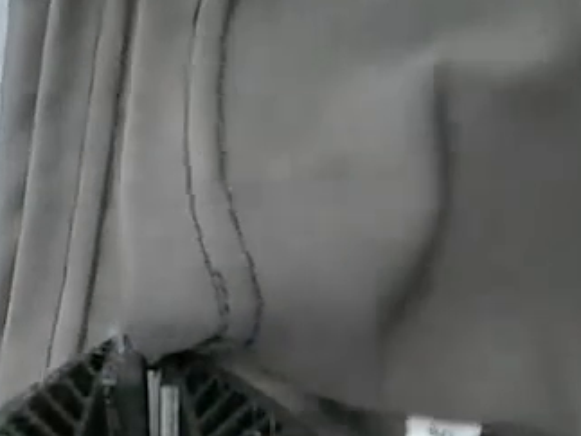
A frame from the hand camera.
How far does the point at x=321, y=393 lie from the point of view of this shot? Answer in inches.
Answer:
6.3 inches.
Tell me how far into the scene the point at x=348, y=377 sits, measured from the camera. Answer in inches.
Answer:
Estimated at 6.2 inches.
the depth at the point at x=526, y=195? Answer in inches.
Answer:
Close to 6.5 inches.
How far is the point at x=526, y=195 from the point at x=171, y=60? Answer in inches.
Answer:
The distance is about 2.9 inches.
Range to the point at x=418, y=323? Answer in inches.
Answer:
I'd say 6.3 inches.
